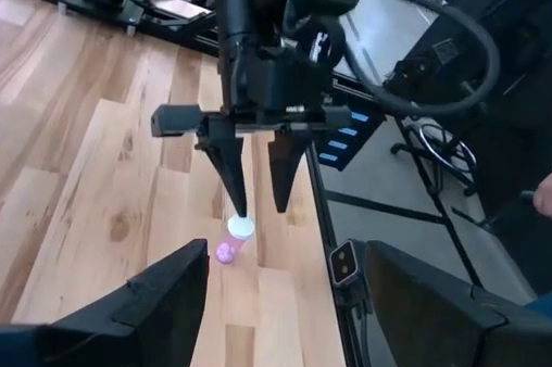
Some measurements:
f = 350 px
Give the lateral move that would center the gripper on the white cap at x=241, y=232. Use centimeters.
left by 3.1 cm

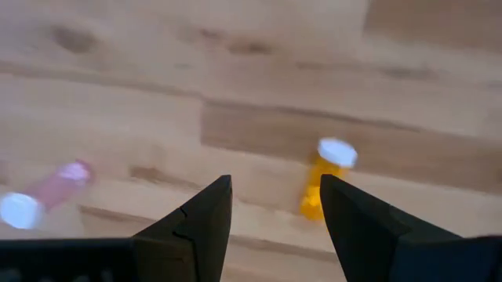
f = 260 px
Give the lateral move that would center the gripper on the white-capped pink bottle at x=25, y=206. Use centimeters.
left by 17.1 cm

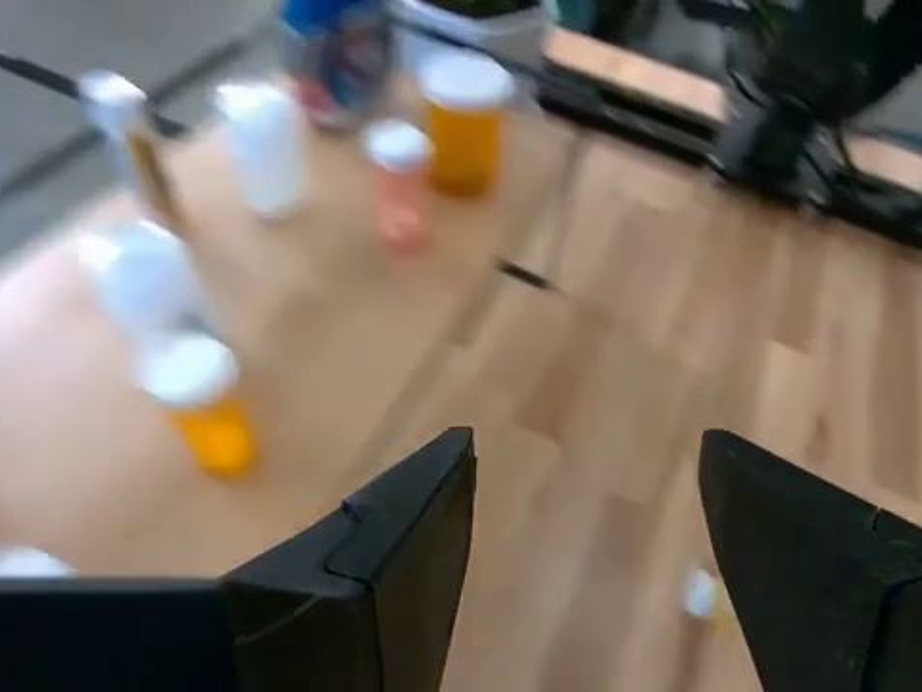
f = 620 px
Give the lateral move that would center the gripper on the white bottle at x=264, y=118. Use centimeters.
left by 14.4 cm

